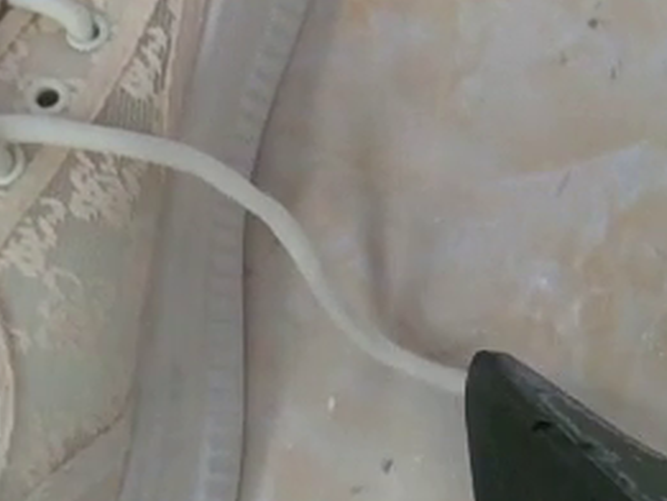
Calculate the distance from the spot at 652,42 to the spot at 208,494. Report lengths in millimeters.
Somewhere around 135 millimeters.

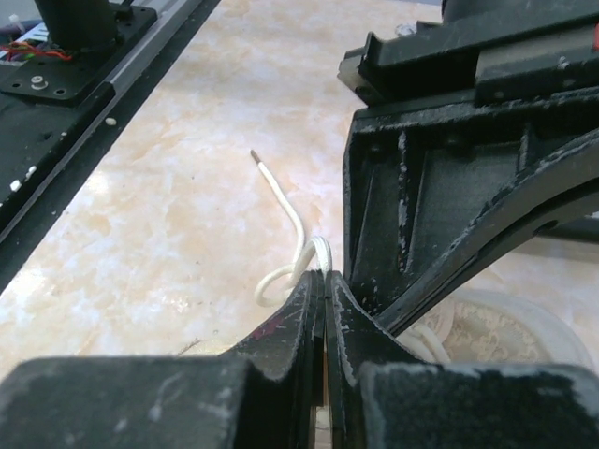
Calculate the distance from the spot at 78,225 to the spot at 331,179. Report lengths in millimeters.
Somewhere around 189 millimeters.

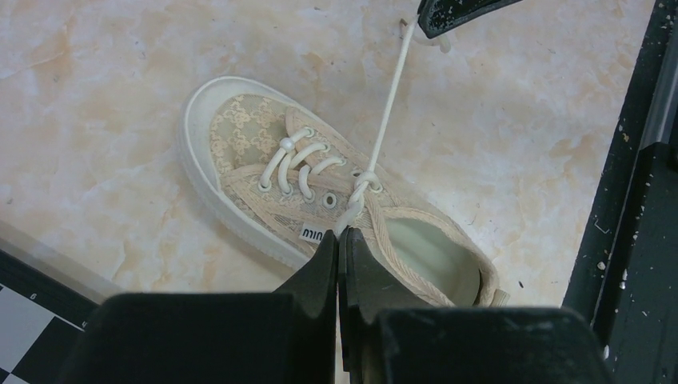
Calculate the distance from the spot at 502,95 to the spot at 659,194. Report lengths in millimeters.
Somewhere around 168 millimeters.

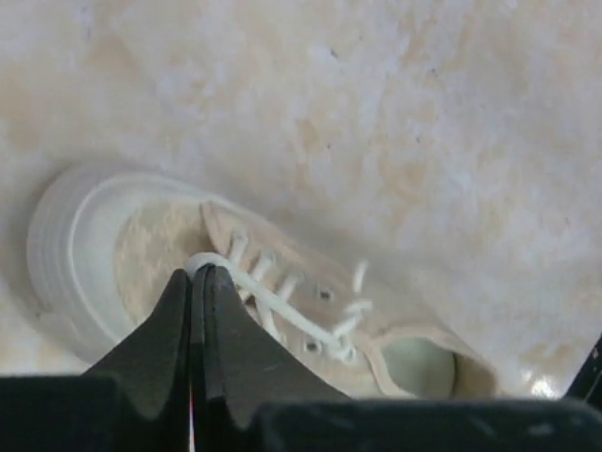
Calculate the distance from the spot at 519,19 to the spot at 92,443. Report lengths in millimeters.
Somewhere around 509 millimeters.

